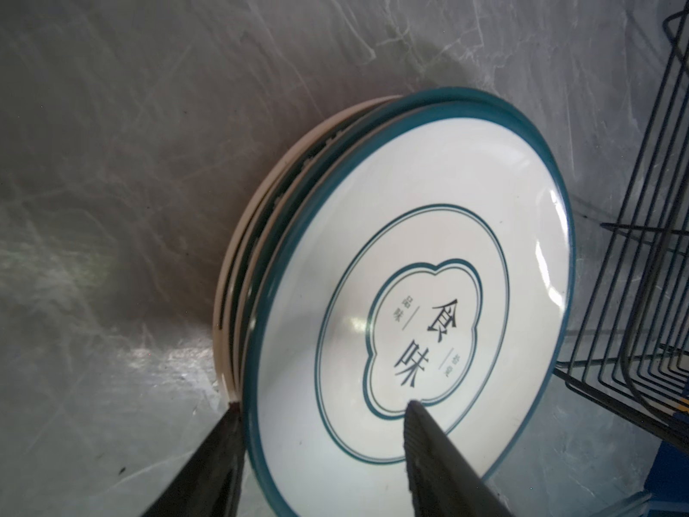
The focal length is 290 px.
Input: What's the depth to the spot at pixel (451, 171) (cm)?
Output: 11.6 centimeters
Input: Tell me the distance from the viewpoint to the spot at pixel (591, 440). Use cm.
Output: 35.7 centimeters
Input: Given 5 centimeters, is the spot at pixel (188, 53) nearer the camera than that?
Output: no
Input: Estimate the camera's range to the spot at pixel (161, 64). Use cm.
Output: 9.4 centimeters
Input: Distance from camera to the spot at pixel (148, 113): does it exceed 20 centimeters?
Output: no
